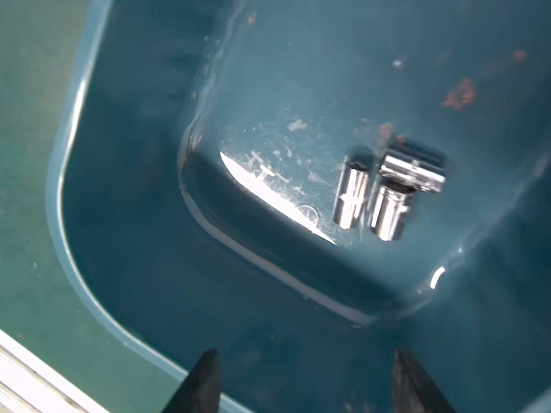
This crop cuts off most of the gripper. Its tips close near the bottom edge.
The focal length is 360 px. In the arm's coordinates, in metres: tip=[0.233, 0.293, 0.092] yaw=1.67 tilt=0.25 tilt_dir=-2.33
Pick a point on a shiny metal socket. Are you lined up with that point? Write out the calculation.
Shiny metal socket: at (350, 198)
Going straight down, the gripper lands at: (326, 242)
Offset right in the picture ≈ 0.010 m
Offset up in the picture ≈ 0.023 m
Picture right, in the arm's axes = (cos(yaw), sin(yaw)) = (cos(1.67), sin(1.67)) = (-0.099, 0.995)
Picture up, in the arm's axes = (-sin(yaw), cos(yaw)) = (-0.995, -0.099)
Move = offset right × picture right + offset up × picture up = 0.010 × (-0.099, 0.995) + 0.023 × (-0.995, -0.099) = (-0.024, 0.008) m
Target = tip + move = (0.233, 0.293) + (-0.024, 0.008) = (0.209, 0.301) m
Length of the move = √((-0.024)² + 0.008²) = 0.025 m
Lined up (within 0.02 m)? 0.025 ≥ 0.02, so no
